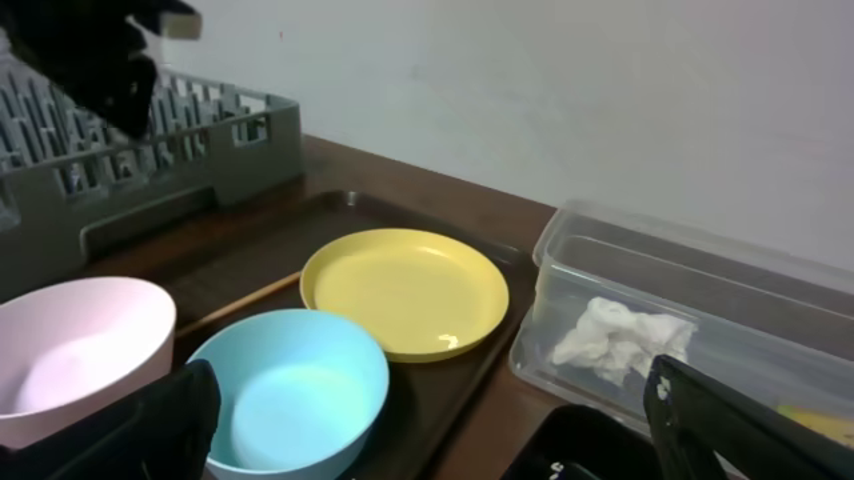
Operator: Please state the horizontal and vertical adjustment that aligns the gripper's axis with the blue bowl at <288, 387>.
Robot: left 9.2 centimetres and down 14.4 centimetres
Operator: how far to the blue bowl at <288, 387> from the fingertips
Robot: about 23.0 centimetres
